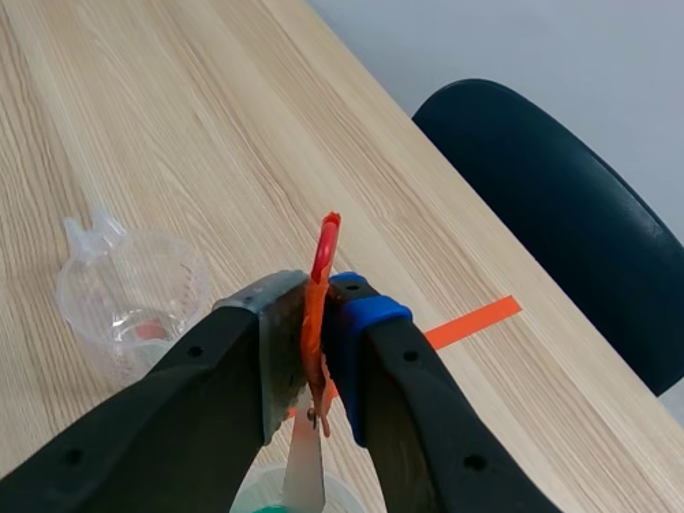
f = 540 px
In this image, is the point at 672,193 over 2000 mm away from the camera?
no

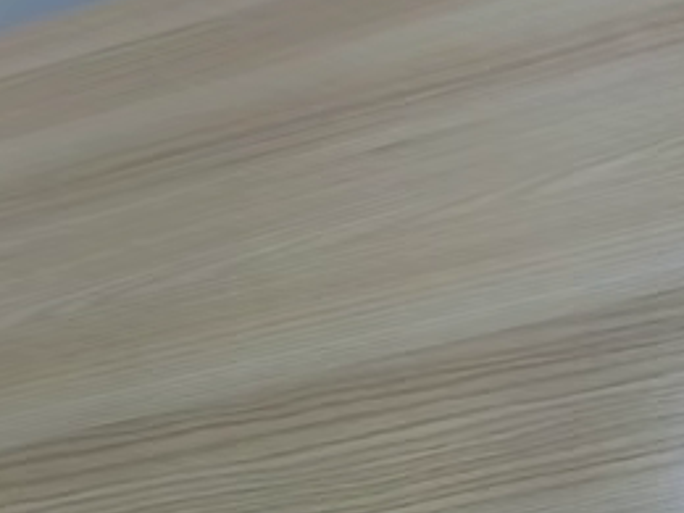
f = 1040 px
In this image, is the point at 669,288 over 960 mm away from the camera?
no

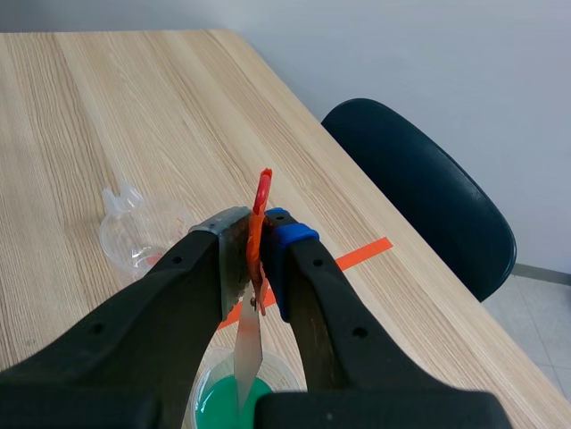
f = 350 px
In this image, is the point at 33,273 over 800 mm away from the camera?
no

